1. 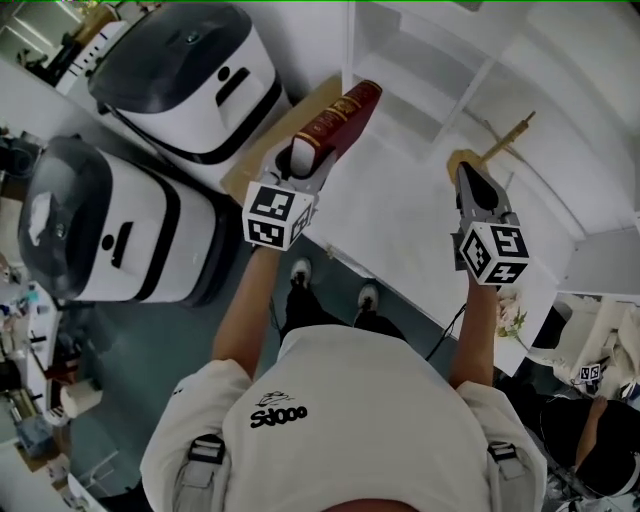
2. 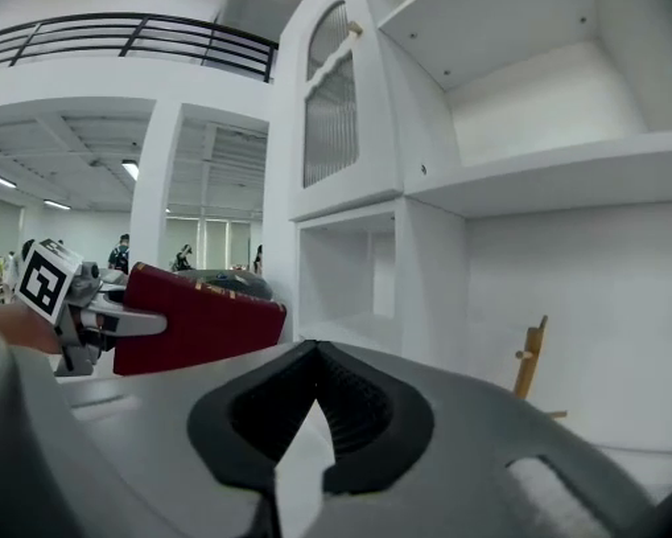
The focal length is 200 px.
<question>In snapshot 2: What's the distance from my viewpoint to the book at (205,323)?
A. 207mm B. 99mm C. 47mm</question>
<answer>A</answer>
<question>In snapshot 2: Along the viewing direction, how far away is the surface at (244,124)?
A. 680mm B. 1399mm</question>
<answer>B</answer>
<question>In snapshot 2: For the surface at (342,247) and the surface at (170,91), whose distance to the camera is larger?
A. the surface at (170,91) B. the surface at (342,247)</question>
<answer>A</answer>
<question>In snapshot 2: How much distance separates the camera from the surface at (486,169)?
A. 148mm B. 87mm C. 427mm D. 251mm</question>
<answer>A</answer>
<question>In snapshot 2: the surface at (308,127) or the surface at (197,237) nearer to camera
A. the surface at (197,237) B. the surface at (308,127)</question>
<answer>B</answer>
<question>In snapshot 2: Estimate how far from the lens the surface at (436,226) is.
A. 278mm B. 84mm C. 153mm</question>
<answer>A</answer>
